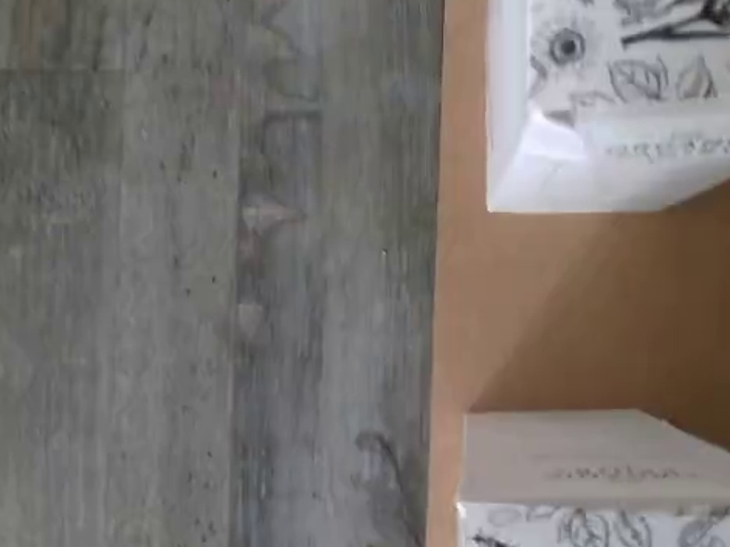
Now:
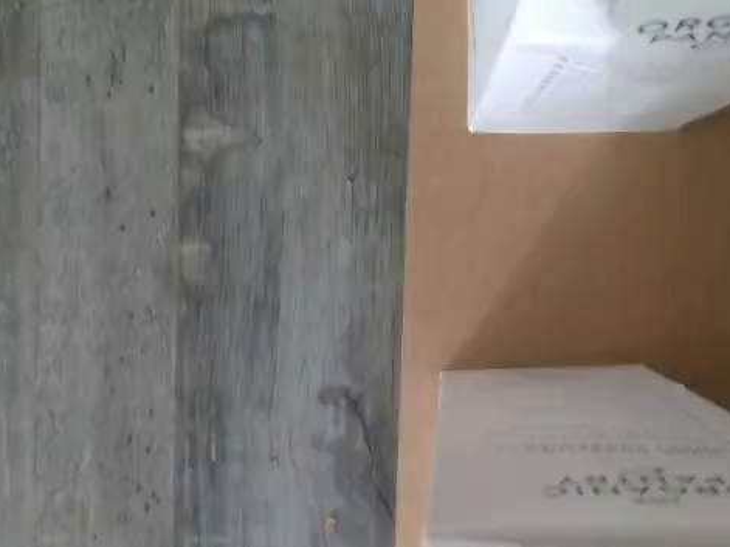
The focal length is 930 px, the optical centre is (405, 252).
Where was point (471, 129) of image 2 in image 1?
[490, 209]
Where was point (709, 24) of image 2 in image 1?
[657, 147]
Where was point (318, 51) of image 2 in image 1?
[357, 141]
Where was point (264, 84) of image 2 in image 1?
[311, 169]
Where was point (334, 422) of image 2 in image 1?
[369, 464]
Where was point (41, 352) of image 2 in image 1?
[115, 400]
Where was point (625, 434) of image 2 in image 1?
[610, 449]
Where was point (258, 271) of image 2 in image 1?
[303, 330]
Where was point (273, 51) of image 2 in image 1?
[319, 141]
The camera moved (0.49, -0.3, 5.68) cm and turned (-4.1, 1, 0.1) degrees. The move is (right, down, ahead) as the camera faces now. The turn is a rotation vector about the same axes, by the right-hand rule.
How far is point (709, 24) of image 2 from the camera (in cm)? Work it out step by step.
Match in image 1: (657, 147)
Lens distortion: small
Corrected for the turn = (657, 147) rotated by (4.1, -1, -0.1) degrees = (642, 79)
Parallax in x = 642 - 709 = -67 px
Pixels from centre = 642 - 405 = 237 px
Depth = (focal length * move right - pixels from centre * move ahead) / parallax = (930 * 0.49 - 237 * 5.68) / (-67) = (455.7 - 1346.16) / (-67) = -890.46 / (-67) = 13.3 cm
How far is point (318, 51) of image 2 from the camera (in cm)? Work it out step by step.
Match in image 1: (357, 141)
Lens distortion: small
Corrected for the turn = (357, 141) rotated by (4.1, -1, -0.1) degrees = (340, 73)
Parallax in x = 340 - 318 = 22 px
Pixels from centre = 340 - 405 = -65 px
Depth = (focal length * move right - pixels from centre * move ahead) / parallax = (930 * 0.49 - (-65) * 5.68) / 22 = (455.7 - (-369.2)) / 22 = 824.9 / 22 = 37.5 cm
